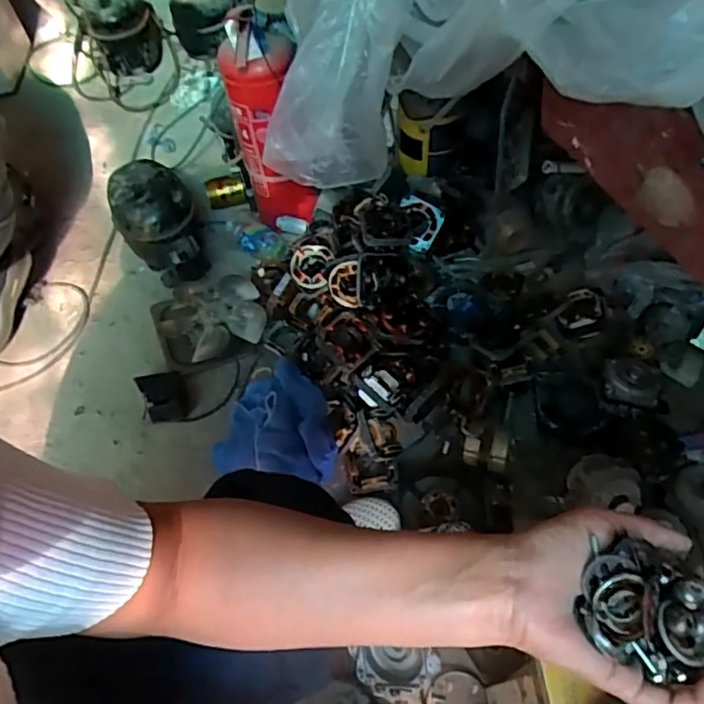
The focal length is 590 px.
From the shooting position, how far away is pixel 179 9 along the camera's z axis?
1.392 metres

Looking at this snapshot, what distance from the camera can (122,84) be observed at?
58.84 inches

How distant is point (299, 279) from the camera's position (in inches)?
40.20

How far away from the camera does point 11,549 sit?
0.252 meters

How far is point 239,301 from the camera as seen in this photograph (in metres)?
1.051

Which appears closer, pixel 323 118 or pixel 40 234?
pixel 323 118

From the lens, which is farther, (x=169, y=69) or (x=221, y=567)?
(x=169, y=69)

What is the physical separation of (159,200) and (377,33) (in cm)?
65.4

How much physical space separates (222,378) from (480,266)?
52.7 cm

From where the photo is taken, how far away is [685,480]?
843 millimetres

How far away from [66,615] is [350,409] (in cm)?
66.3

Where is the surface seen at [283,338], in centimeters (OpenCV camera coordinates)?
(-12.8, -2.5, 110.6)

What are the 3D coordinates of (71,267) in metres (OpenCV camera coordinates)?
(-0.568, -0.171, 1.205)

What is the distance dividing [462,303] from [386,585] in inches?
29.87

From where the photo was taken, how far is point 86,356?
1.083 m

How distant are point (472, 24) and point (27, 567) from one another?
471 mm

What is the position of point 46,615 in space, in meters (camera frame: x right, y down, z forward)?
(-0.146, 0.126, 0.284)

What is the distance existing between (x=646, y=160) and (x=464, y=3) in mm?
199

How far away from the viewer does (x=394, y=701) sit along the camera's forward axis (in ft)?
2.545

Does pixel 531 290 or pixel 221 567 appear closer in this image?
pixel 221 567

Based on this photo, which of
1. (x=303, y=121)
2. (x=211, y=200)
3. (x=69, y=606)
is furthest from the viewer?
(x=211, y=200)

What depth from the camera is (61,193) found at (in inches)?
51.82

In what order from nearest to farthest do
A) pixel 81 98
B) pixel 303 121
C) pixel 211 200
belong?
pixel 303 121 < pixel 211 200 < pixel 81 98
